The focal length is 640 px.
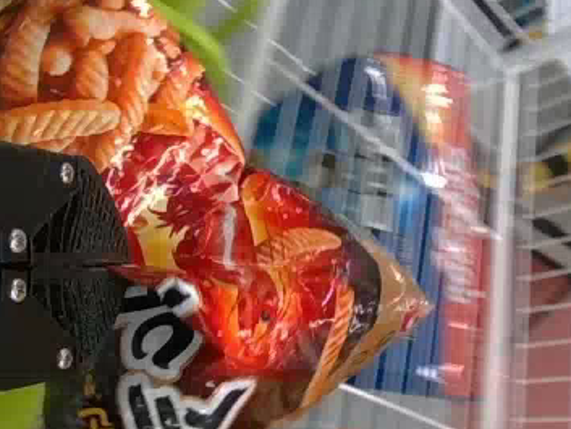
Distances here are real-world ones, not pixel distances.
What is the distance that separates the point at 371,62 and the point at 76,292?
0.401 metres

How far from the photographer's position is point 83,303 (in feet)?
0.518

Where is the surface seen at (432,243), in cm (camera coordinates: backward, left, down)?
(-47.3, -11.1, 2.2)

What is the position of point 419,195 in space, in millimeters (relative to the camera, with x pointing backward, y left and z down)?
(-481, -102, -14)

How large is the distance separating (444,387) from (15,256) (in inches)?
14.62

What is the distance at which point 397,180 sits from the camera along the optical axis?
482mm

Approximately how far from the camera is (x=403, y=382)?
438 millimetres

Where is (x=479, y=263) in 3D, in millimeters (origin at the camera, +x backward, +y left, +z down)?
(-487, -152, 38)

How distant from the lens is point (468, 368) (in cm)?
45.5

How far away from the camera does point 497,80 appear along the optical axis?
56.7 cm

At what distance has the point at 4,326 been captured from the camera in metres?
0.131

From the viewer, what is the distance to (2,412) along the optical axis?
0.308 metres

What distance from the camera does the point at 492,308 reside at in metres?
0.469

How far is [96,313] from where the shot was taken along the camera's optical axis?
0.535ft
